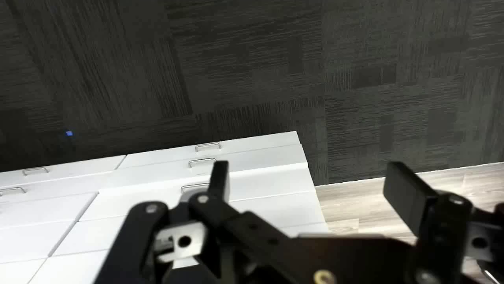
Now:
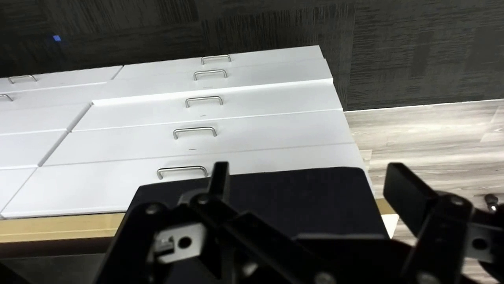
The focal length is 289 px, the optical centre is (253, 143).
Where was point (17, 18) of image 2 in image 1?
[37, 119]
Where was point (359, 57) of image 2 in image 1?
[333, 137]
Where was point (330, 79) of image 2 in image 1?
[304, 162]
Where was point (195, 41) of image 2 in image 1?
[190, 131]
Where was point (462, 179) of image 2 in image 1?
hidden
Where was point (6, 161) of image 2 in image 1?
[18, 253]
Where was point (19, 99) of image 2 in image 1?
[32, 191]
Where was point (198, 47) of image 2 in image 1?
[192, 135]
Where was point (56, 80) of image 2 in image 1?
[66, 170]
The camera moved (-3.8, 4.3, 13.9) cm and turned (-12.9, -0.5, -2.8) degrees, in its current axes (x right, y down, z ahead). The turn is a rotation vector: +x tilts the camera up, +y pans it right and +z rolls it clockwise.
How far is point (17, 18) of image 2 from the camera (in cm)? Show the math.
In image 1: (37, 119)
Lens distortion: small
With the camera's turn undone = (37, 119) rotated by (12.9, 0.5, 2.8) degrees = (33, 40)
Parallax in y = 40 − 18 = 22 px
Pixels from centre = 40 − 143 = -103 px
Depth = (focal length × move down − pixels from centre × move ahead) / parallax = (289 × 4.3 − (-103) × 13.9) / 22 = (1242.7 − (-1431.7)) / 22 = 2674.4 / 22 = 121.6 cm
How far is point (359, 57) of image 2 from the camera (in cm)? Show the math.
In image 1: (333, 137)
Lens distortion: small
With the camera's turn undone = (333, 137) rotated by (12.9, 0.5, 2.8) degrees = (340, 75)
Parallax in x = 340 − 359 = -19 px
Pixels from centre = 340 − 253 = 87 px
Depth = (focal length × move right − pixels from centre × move ahead) / parallax = (289 × (-3.8) − 87 × 13.9) / (-19) = (-1098.2 − 1209.3) / (-19) = -2307.5 / (-19) = 121.4 cm
